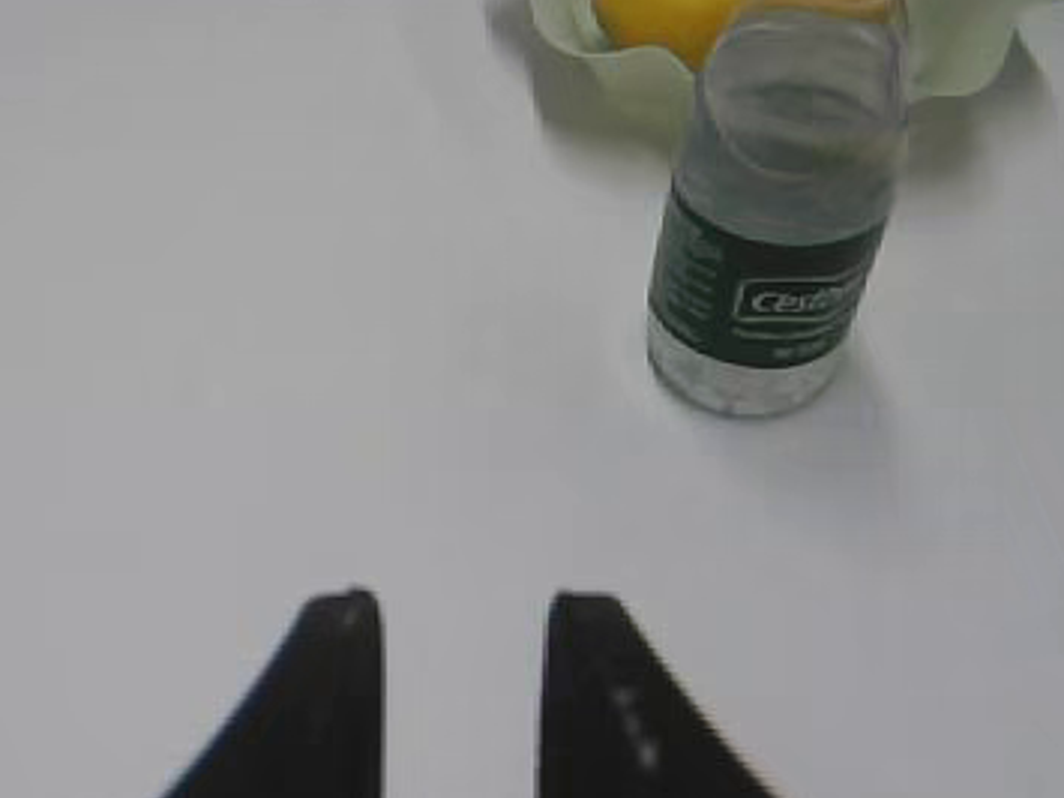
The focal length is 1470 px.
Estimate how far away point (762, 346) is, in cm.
42.4
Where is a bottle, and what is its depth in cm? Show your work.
Position in the image: (783, 166)
Endpoints: (697, 106), (894, 157)
Apparent span = √((894 - 697)² + (157 - 106)²) = 203 px
Physical span ≈ 5.3 cm
Distance = focal length × physical span / apparent span = 1470 × 5.3 / 203 = 38.4 cm
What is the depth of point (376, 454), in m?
0.437
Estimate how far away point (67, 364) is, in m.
0.457
